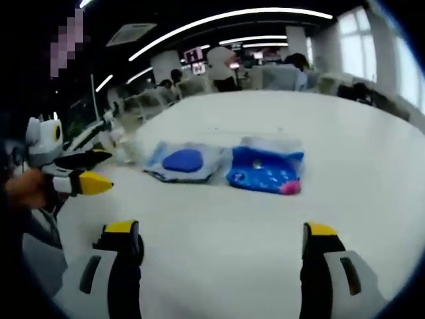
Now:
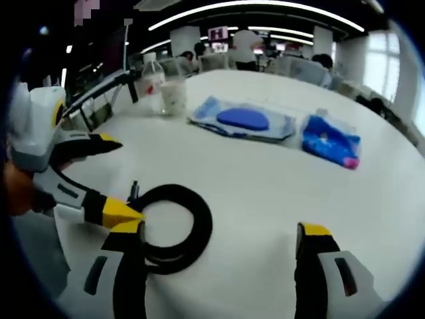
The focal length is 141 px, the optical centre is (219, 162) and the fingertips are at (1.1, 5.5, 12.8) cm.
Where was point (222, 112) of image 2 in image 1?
[167, 157]
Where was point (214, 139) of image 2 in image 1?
[158, 187]
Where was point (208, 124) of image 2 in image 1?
[154, 172]
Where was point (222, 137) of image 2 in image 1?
[164, 183]
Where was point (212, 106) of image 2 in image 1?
[160, 152]
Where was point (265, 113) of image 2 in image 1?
[202, 150]
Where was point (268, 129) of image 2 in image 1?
[201, 169]
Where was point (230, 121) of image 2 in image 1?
[171, 166]
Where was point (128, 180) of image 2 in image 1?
[95, 229]
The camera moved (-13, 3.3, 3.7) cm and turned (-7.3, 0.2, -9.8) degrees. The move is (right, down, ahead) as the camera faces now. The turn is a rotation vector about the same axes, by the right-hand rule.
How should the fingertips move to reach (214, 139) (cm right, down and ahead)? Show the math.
In image 1: (158, 187)
Lens distortion: too large to triangulate
Depth by eye ≈ 24.2 cm
Right of the camera ≈ -0.8 cm
Down from the camera ≈ -3.8 cm
From the fingertips = (right, down, depth) − fingertips = (-0.8, -3.8, 24.2) − (1.1, 5.5, 12.8) = (-1.9, -9.3, 11.4) cm
Would closing now pinch that exact spot? no
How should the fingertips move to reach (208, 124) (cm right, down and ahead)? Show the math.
In image 1: (154, 172)
Lens distortion: too large to triangulate
Depth by eye ≈ 26.6 cm
Right of the camera ≈ -2.0 cm
Down from the camera ≈ -7.3 cm
From the fingertips = (right, down, depth) − fingertips = (-2.0, -7.3, 26.6) − (1.1, 5.5, 12.8) = (-3.1, -12.8, 13.8) cm
Would closing now pinch that exact spot? no
